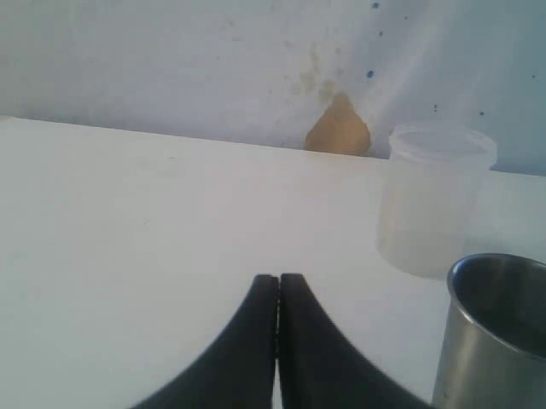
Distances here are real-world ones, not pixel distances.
- distance the spot at pixel column 507, row 313 and the spot at pixel column 397, row 207
Tell me briefly.
- Looks like 16.4 centimeters.
- distance the spot at pixel column 449, row 170 and the spot at pixel column 505, row 276
Tell me briefly.
- Looks like 13.9 centimeters.
- distance the spot at pixel column 518, row 101 and the spot at pixel column 363, row 100
Tell me briefly.
- Looks like 23.1 centimeters.
- Is the spot at pixel column 505, row 276 nearer to the camera than the spot at pixel column 397, row 207, or the other way round? Answer in a sentence.
- The spot at pixel column 505, row 276 is nearer the lens.
- the depth at the spot at pixel column 449, row 170? Answer in a sentence.
- I'd say 38.6 centimeters.
- Does the spot at pixel column 518, row 101 appear deeper in the image than the spot at pixel column 507, row 313? (Y/N)
- Y
